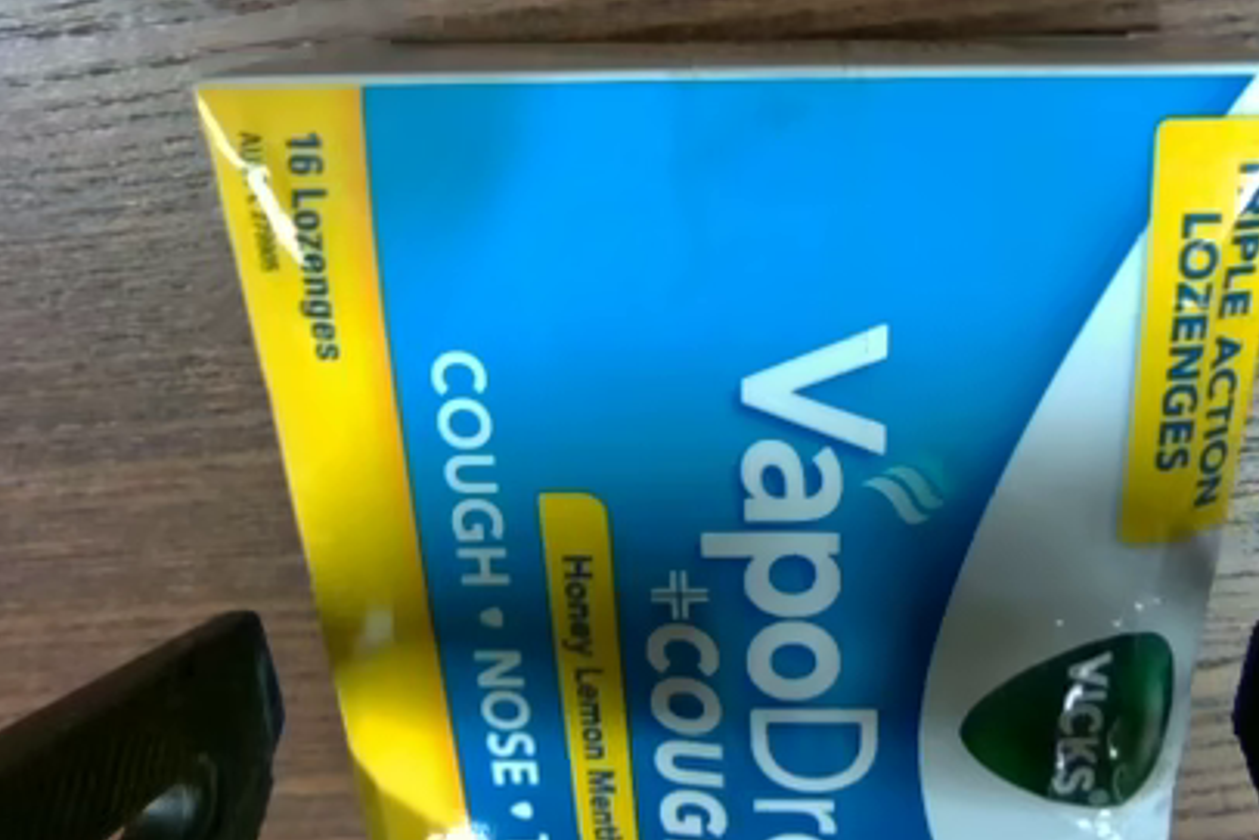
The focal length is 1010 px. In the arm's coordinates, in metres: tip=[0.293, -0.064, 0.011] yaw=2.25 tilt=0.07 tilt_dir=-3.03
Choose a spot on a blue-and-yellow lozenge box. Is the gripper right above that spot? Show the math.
Blue-and-yellow lozenge box: at (767, 522)
Going straight down, the gripper lands at: (782, 666)
Gap right in the picture ≈ -0.002 m
Gap up in the picture ≈ 0.021 m
Picture right, in the arm's axes = (cos(yaw), sin(yaw)) = (cos(2.25), sin(2.25)) = (-0.628, 0.778)
Picture up, in the arm's axes = (-sin(yaw), cos(yaw)) = (-0.778, -0.628)
Move = gap right * picture right + gap up * picture up = -0.002 * (-0.628, 0.778) + 0.021 * (-0.778, -0.628) = (-0.015, -0.015) m
Goal = tip + move = (0.293, -0.064) + (-0.015, -0.015) = (0.278, -0.079) m
Length of the move = sqrt((-0.015)^2 + (-0.015)^2) = 0.021 m
Lined up (within 0.02 m)? 0.021 >= 0.02, so no
